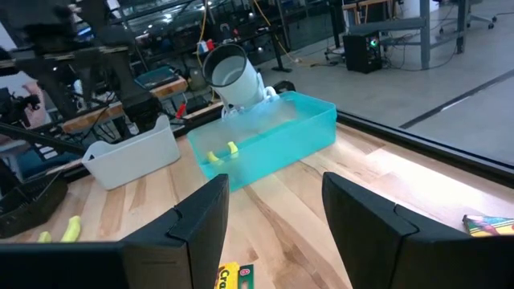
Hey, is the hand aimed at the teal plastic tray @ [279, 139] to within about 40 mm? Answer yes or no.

no

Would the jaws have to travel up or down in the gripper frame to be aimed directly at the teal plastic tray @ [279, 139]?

down

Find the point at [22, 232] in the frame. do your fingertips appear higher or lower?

higher

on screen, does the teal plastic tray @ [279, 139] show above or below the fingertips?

above

